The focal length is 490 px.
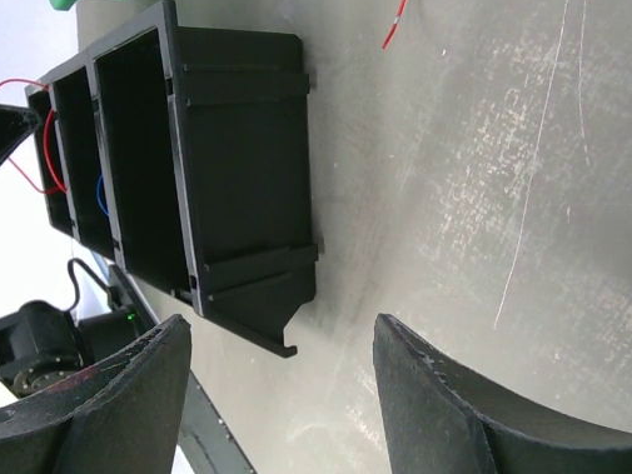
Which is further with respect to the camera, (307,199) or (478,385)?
(307,199)

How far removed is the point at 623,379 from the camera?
0.163m

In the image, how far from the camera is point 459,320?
0.211m

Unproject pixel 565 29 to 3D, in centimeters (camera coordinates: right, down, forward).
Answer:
(7.9, -6.6, 16.1)

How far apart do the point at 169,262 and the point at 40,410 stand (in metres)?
0.267

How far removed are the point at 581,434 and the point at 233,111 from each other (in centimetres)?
20.0

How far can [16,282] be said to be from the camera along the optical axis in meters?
0.765

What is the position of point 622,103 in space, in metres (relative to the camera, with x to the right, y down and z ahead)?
(0.092, -0.040, 0.151)

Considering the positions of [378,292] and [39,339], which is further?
[39,339]

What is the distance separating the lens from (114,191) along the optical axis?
0.303 meters

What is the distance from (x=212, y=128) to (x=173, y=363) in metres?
0.131

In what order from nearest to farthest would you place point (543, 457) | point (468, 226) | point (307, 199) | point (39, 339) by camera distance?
point (543, 457) → point (468, 226) → point (307, 199) → point (39, 339)

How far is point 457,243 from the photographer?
20.6 centimetres

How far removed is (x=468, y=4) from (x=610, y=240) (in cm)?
9.8

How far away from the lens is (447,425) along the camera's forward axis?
0.082 metres

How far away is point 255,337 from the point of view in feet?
0.832

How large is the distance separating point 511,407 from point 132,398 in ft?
0.223

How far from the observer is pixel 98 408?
76mm

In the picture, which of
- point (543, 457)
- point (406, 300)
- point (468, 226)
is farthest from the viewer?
point (406, 300)

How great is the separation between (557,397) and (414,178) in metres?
0.103

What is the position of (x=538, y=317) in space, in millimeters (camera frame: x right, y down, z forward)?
(82, 30, 183)

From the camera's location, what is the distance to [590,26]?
155mm

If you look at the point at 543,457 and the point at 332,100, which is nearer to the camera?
the point at 543,457
